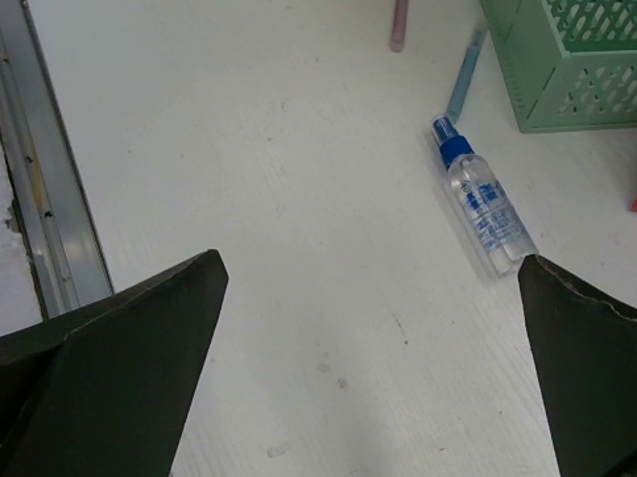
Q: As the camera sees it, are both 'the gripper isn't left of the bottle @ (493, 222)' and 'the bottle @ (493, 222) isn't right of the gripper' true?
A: no
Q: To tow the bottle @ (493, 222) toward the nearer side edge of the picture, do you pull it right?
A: yes
